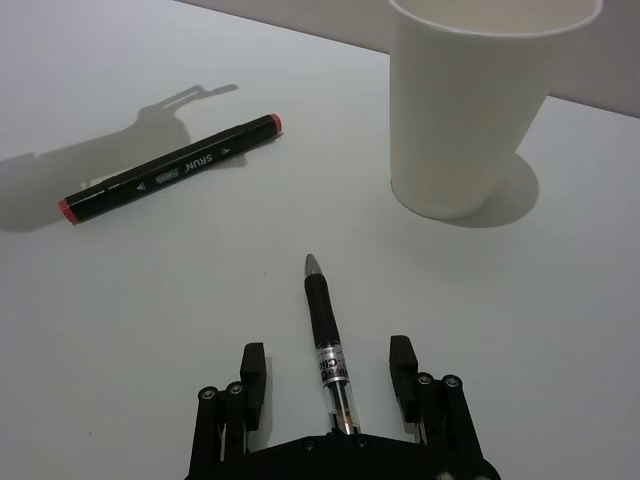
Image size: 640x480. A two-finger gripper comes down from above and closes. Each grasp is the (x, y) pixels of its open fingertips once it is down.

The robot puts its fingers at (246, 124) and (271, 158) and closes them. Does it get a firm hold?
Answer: No

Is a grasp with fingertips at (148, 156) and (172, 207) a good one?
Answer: Yes

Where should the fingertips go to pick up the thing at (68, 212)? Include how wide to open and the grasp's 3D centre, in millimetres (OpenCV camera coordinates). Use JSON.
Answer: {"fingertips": [[171, 150], [201, 190]], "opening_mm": 52, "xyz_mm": [-92, -50, 275]}

